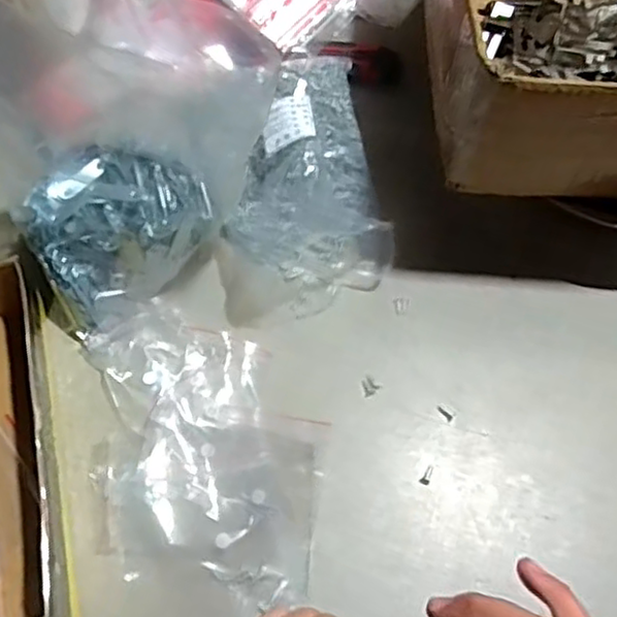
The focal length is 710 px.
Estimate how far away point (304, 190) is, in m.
0.550
